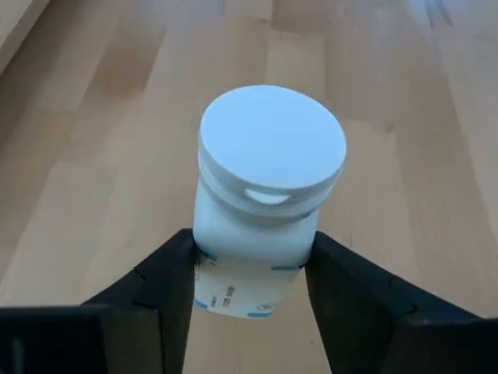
[INFO] gripper line to the white bottle @ (271, 135), vertical (wrist cam): Up by 0.039 m.
[INFO] the white bottle @ (271, 135) lateral offset: Right by 0.002 m.
[INFO] distance camera to the white bottle @ (271, 135): 0.087 m.
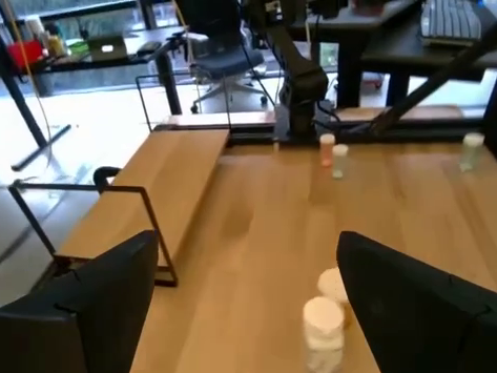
[INFO] gripper line to the white bottle @ (322, 311), vertical (wrist cam): Down by 0.175 m.
[INFO] the white bottle @ (322, 311) lateral offset: Right by 0.096 m.
[INFO] distance camera to the white bottle @ (322, 311): 0.343 m.
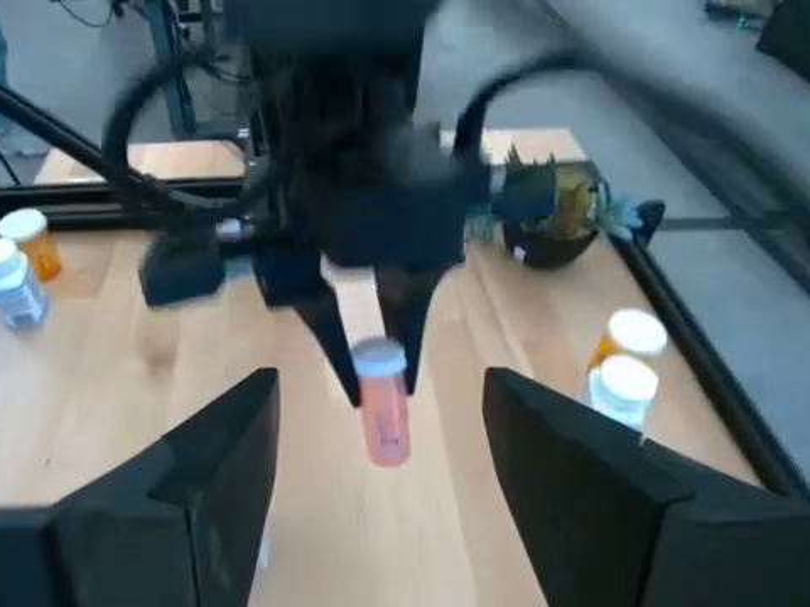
[INFO] the cap @ (637, 331) lateral offset: Right by 0.243 m.
[INFO] distance camera to the cap @ (637, 331): 0.451 m.
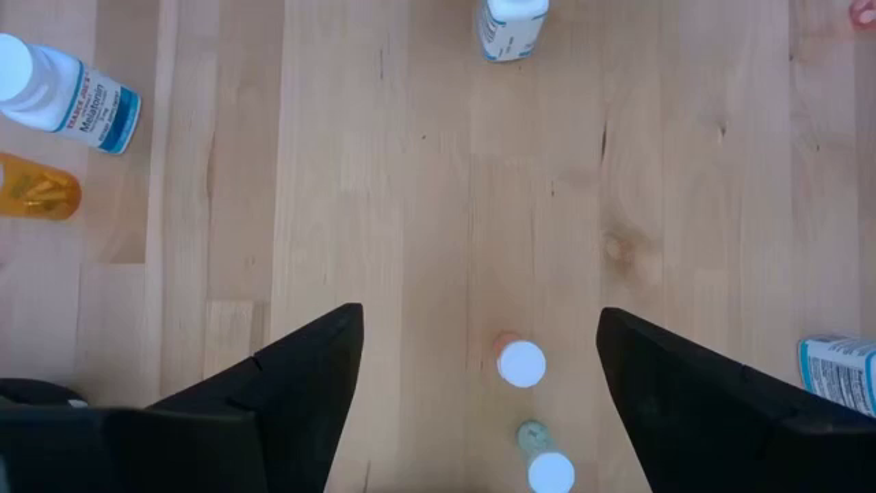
[INFO] the matt white cap @ (522, 363) lateral offset: Right by 0.035 m.
[INFO] distance camera to the white bottle @ (62, 97): 0.263 m.
